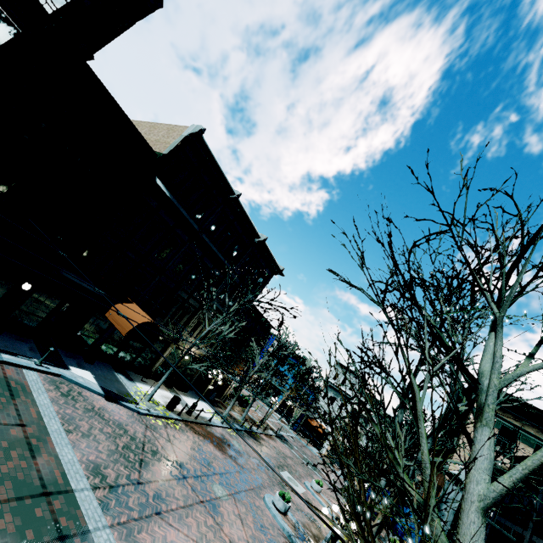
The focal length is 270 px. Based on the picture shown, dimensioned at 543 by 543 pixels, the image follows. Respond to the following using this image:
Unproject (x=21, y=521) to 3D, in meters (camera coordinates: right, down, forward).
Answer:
(-5.78, 5.78, 6.29)

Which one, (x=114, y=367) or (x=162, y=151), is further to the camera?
(x=114, y=367)

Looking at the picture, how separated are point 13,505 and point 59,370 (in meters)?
7.68

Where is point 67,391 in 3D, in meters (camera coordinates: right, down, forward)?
(-9.13, 5.37, 12.15)

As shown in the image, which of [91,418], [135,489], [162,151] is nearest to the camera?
[135,489]

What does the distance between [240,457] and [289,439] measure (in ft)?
69.1

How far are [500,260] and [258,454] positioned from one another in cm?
434

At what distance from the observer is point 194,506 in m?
11.0

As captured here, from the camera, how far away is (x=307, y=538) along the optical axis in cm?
1466

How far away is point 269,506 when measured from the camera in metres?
14.9

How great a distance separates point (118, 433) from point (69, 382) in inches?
141

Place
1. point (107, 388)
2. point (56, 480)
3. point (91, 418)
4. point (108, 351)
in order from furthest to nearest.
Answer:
1. point (108, 351)
2. point (107, 388)
3. point (91, 418)
4. point (56, 480)

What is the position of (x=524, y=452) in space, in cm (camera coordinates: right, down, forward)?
(1611, 1152, 1727)

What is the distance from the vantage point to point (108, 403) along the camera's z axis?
13.6 metres

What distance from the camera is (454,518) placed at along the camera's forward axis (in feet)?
47.2

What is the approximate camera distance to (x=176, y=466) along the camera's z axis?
1269cm

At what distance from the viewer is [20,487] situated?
22.9ft

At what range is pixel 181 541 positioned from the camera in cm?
891

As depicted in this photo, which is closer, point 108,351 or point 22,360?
point 22,360

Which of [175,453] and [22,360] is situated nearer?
[22,360]

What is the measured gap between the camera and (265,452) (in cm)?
2406

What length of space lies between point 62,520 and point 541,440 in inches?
986

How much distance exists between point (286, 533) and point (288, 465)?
41.2ft
